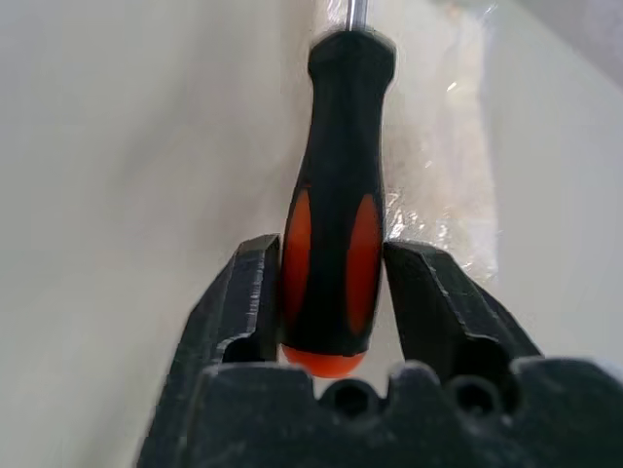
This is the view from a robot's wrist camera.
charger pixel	Not found
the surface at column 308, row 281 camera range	9 cm
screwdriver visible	Yes
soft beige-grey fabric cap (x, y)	Not found
